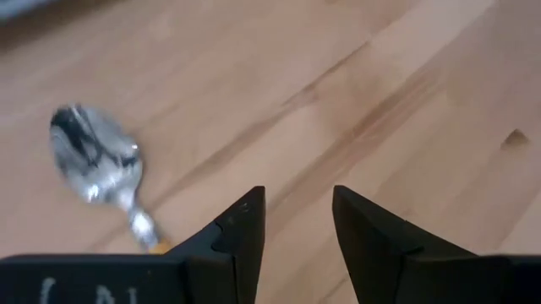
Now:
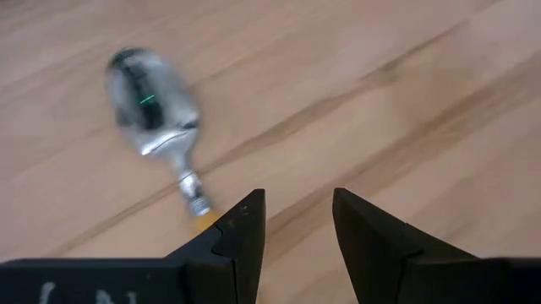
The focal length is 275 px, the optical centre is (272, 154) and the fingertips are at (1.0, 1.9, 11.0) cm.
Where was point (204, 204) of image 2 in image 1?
[156, 237]
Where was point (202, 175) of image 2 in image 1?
[151, 211]
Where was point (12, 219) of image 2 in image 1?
out of view
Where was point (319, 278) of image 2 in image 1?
[279, 289]
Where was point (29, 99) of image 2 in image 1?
out of view
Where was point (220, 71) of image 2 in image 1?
[156, 115]
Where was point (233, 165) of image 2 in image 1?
[180, 197]
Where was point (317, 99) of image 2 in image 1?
[248, 125]
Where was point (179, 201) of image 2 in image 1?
[131, 238]
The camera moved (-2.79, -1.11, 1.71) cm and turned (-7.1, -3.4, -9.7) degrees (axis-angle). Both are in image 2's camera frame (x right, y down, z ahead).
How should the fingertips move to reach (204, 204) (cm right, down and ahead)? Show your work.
Same point in image 1: (156, 237)
Lens distortion: small
Corrected for the turn = (156, 237) rotated by (7.1, 3.4, 9.7) degrees = (168, 181)
Shift in x = 168 - 204 = -36 px
Pixels from centre = 168 - 272 = -104 px
Depth = (focal length · move right - pixels from centre · move ahead) / shift = (275 · (-2.79) - (-104) · 1.71) / (-36) = (-767.25 - (-177.84)) / (-36) = -589.41 / (-36) = 16.4 cm
Right of the camera = (x - centre x) · depth / focal length = (204 - 272) · 16.4 / 275 = -4.1 cm
Down from the camera = (y - centre y) · depth / focal length = (204 - 154) · 16.4 / 275 = 3.0 cm
From the fingertips = (right, down, depth) - fingertips = (-4.1, 3.0, 16.4) - (1.0, 1.9, 11.0) = (-5.1, 1.1, 5.4) cm
Between the fingers? no
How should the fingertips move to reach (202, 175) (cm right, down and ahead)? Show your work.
Same point in image 1: (151, 211)
Lens distortion: small
Corrected for the turn = (151, 211) rotated by (7.1, 3.4, 9.7) degrees = (167, 156)
Shift in x = 167 - 202 = -35 px
Pixels from centre = 167 - 272 = -105 px
Depth = (focal length · move right - pixels from centre · move ahead) / shift = (275 · (-2.79) - (-105) · 1.71) / (-35) = (-767.25 - (-179.55)) / (-35) = -587.7 / (-35) = 16.8 cm
Right of the camera = (x - centre x) · depth / focal length = (202 - 272) · 16.8 / 275 = -4.3 cm
Down from the camera = (y - centre y) · depth / focal length = (175 - 154) · 16.8 / 275 = 1.3 cm
From the fingertips = (right, down, depth) - fingertips = (-4.3, 1.3, 16.8) - (1.0, 1.9, 11.0) = (-5.3, -0.6, 5.8) cm
Between the fingers? no
